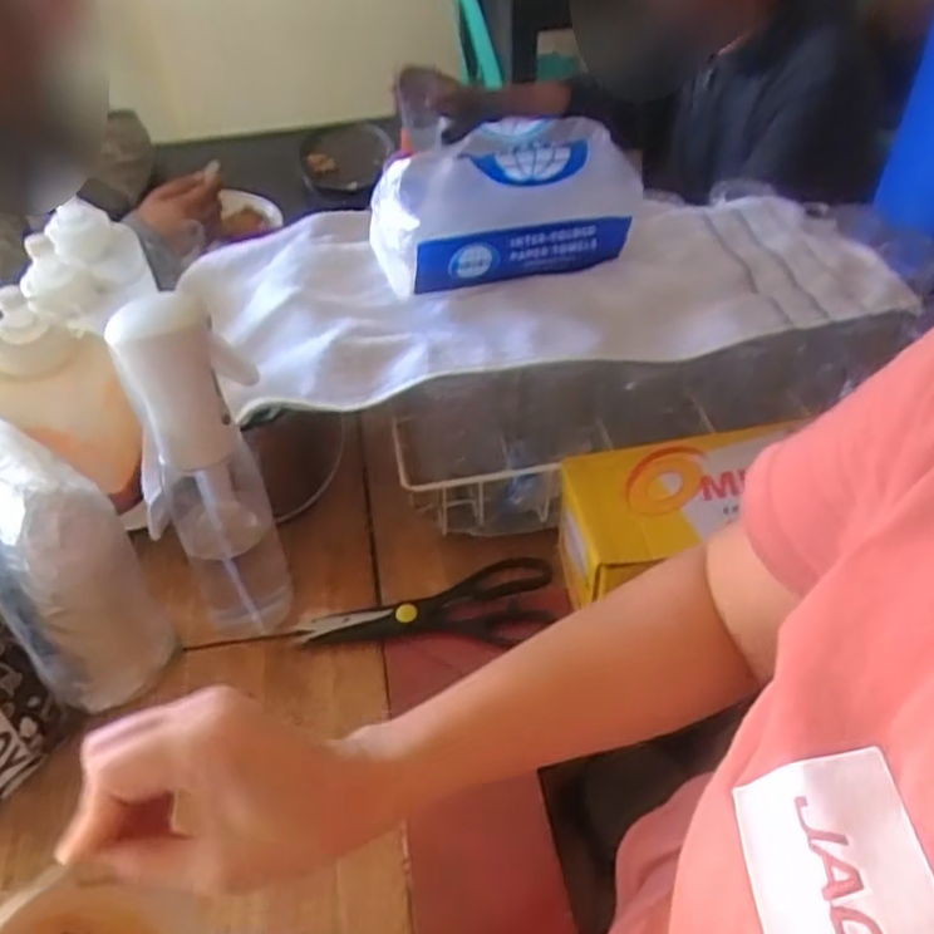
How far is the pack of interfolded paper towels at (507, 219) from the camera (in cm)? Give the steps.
Opposite edges: (370, 224), (642, 180)
Actual size ≈ 22.5 cm
Size in the image = √((642 - 370)² + (224 - 180)²) = 276 px
Focal length ≈ 840 px
Distance from the camera = focal length × actual size / size in the image = 840 × 22.5 / 276 = 68.5 cm
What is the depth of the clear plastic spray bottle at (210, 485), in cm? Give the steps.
Opposite edges: (166, 291), (247, 637)
Actual size ≈ 24.8 cm
Size in the image = √((247 - 166)² + (637 - 291)²) = 355 px
Distance from the camera = focal length × actual size / size in the image = 840 × 24.8 / 355 = 58.7 cm
